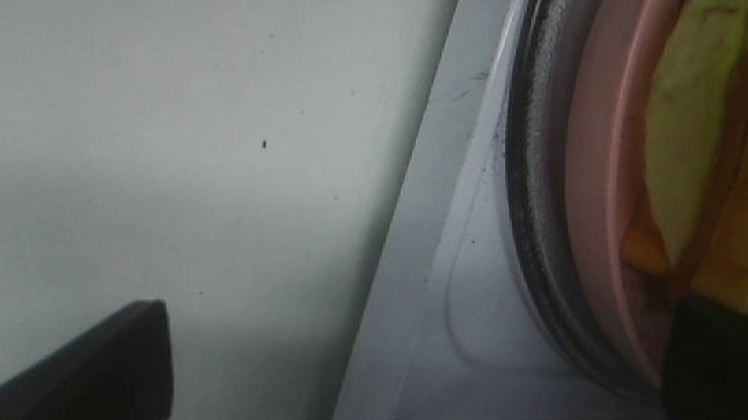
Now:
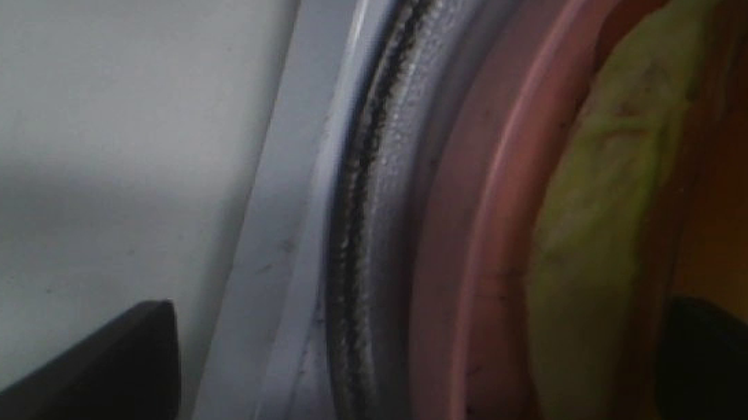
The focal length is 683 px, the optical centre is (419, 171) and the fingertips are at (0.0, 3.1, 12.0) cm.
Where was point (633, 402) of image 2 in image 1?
[721, 209]
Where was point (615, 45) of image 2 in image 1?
out of view
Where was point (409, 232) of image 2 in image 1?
[565, 89]
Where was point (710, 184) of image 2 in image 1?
out of view
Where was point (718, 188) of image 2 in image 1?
out of view
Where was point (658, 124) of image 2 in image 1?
[745, 5]
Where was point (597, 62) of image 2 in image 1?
out of view
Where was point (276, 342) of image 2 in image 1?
[467, 155]
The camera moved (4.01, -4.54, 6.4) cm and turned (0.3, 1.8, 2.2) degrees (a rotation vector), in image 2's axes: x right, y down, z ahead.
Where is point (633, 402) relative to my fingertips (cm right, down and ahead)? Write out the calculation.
In image 1: (721, 209)
Lens distortion: small
Without the rotation = (721, 209) rotated by (-0.3, -1.8, -2.2) degrees = (697, 201)
Shift in y = 201 - 402 = -201 px
Pixels from centre = 201 - 171 = 30 px
Depth = (focal length × move down - pixels from centre × move ahead) / shift = (683 × (-4.54) - 30 × 6.4) / (-201) = (-3100.82 - 192) / (-201) = -3292.82 / (-201) = 16.4 cm
Right of the camera = (x - centre x) × depth / focal length = (633 - 419) × 16.4 / 683 = 5.1 cm
Down from the camera = (y - centre y) × depth / focal length = (402 - 171) × 16.4 / 683 = 5.5 cm
Offset = (right, down, depth) - fingertips = (5.1, 5.5, 16.4) - (0.0, 3.1, 12.0) = (5.1, 2.4, 4.4) cm
Would the fingertips close on that exact spot? no
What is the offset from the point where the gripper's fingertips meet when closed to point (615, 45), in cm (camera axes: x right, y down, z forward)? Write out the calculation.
In image 1: out of view, so can't triangulate
Estimated depth ≈ 16.4 cm
Right of the camera = (x - centre x) × depth / focal length = (615 - 419) × 16.4 / 683 = 4.7 cm
Down from the camera = (y - centre y) × depth / focal length = (45 - 171) × 16.4 / 683 = -3.0 cm
Offset = (right, down, depth) - fingertips = (4.7, -3.0, 16.4) - (0.0, 3.1, 12.0) = (4.7, -6.1, 4.4) cm
Would the fingertips close on that exact spot? no
